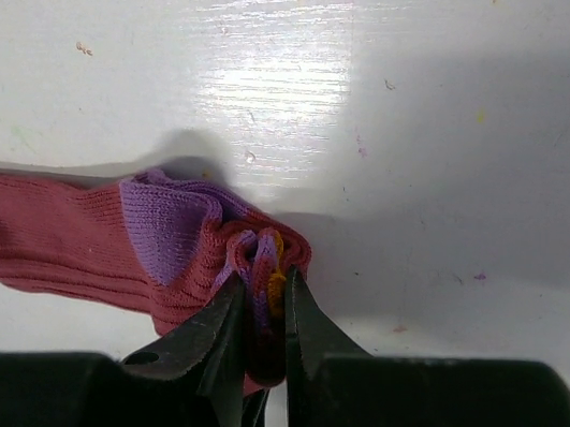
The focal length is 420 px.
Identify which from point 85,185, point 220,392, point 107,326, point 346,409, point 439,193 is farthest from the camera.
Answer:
point 107,326

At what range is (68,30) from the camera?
0.442 feet

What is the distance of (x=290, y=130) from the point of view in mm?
126

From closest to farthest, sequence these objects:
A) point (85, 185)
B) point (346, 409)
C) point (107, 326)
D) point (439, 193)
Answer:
point (346, 409)
point (439, 193)
point (85, 185)
point (107, 326)

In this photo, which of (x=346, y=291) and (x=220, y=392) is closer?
(x=220, y=392)

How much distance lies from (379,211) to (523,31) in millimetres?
60

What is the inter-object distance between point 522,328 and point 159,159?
13.8cm

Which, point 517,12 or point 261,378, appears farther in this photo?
point 261,378

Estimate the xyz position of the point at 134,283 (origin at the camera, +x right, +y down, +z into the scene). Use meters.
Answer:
(-0.068, 0.032, 0.190)

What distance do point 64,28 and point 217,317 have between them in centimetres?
10.6

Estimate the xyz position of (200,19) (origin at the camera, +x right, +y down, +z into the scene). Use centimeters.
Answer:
(-2.3, -5.3, 11.6)

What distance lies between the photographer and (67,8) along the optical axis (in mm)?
130

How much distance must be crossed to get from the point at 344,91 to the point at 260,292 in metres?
0.07

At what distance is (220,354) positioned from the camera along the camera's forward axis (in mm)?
77

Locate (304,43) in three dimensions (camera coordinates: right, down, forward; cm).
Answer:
(0.5, -4.3, 10.9)

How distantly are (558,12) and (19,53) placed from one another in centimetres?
16.2

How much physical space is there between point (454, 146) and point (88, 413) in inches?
4.05

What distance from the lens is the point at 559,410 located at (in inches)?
1.20

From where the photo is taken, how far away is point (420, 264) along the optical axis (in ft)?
0.45

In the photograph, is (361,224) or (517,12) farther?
(361,224)

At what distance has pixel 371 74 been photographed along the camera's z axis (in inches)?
4.23

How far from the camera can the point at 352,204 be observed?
0.438ft

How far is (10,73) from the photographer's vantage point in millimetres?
156
